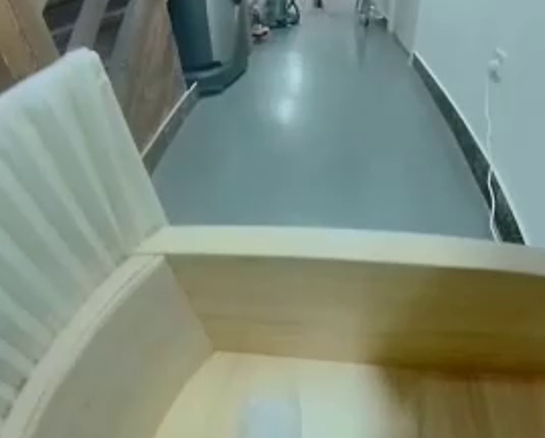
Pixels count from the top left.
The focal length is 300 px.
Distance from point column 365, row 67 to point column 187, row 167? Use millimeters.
1509 mm
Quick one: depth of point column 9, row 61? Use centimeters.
44.0 cm
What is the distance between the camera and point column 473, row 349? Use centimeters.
14.0 cm
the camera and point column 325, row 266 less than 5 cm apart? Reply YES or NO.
NO
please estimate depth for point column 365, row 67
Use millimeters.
2097 mm
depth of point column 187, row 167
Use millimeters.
1294 mm
